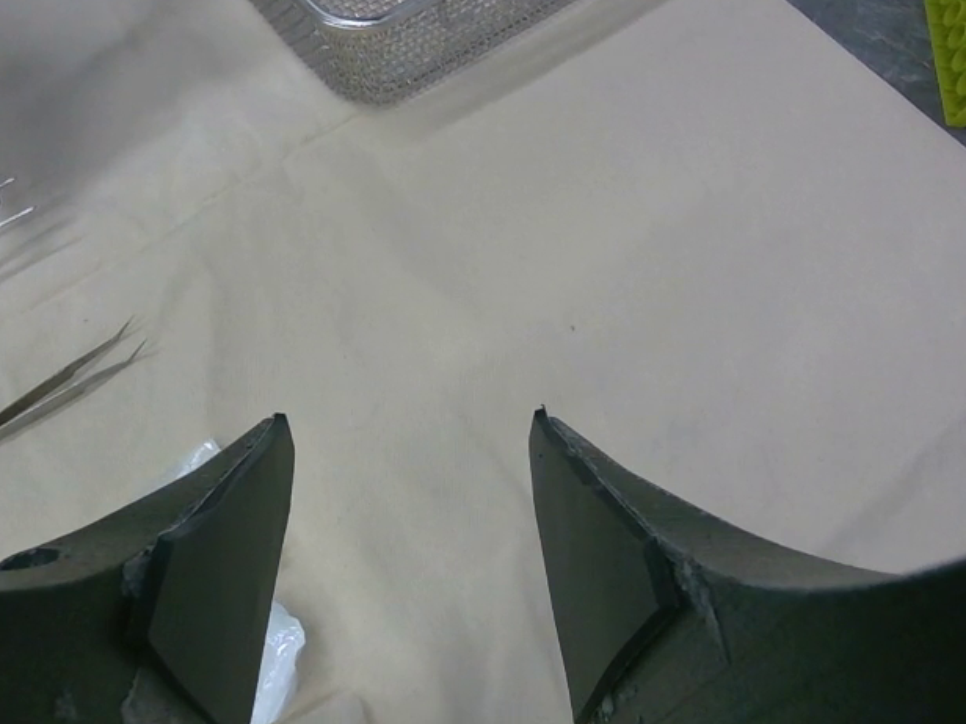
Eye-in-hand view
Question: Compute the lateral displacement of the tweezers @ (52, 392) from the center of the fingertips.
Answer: Probably 6.3 in left.

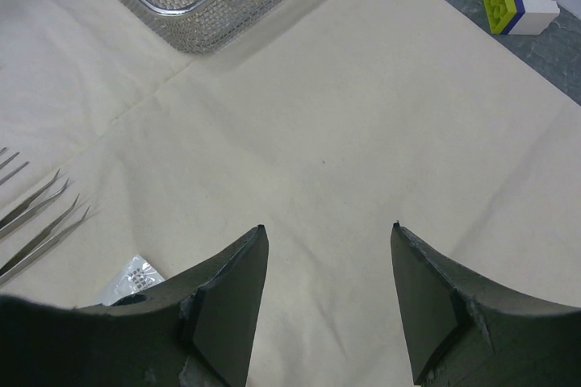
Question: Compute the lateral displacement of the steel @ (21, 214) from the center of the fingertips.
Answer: Probably 9.6 in left.

